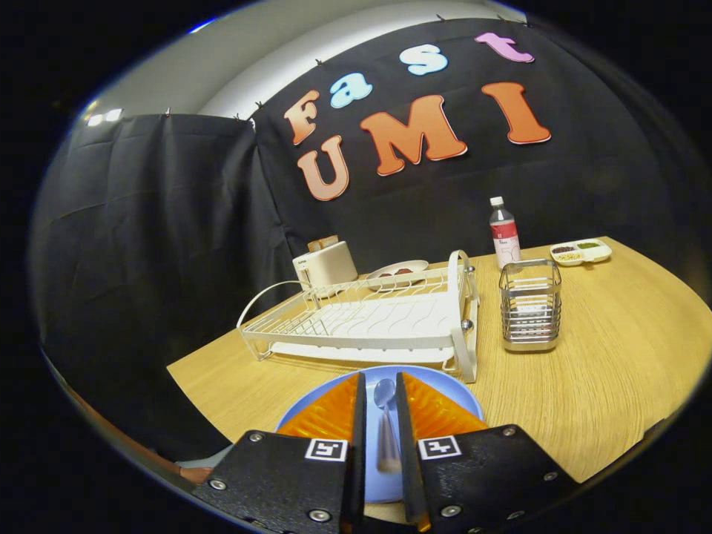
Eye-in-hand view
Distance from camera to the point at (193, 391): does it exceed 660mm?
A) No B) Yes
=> A
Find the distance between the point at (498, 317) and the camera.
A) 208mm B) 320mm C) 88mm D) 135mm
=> B
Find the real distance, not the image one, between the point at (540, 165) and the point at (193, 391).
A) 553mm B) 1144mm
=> B
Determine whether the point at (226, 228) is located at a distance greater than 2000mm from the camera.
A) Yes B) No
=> B
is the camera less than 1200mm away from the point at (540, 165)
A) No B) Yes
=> B
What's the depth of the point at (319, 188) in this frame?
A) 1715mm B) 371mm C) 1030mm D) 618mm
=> C
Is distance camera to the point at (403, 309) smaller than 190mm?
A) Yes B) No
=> B
